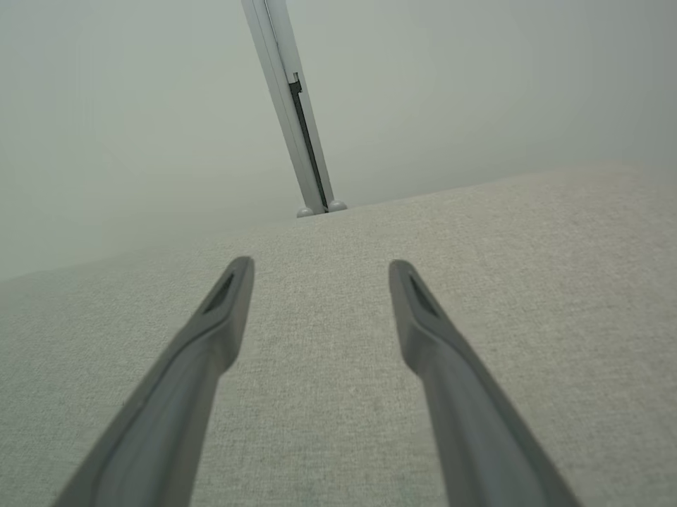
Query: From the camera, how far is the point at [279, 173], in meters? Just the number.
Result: 0.698
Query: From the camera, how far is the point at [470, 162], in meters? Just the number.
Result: 0.669
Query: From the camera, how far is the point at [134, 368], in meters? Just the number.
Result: 0.260
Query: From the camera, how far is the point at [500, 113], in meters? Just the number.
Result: 0.614
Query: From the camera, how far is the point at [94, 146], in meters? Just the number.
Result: 0.680
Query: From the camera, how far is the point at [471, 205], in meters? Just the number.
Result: 0.372
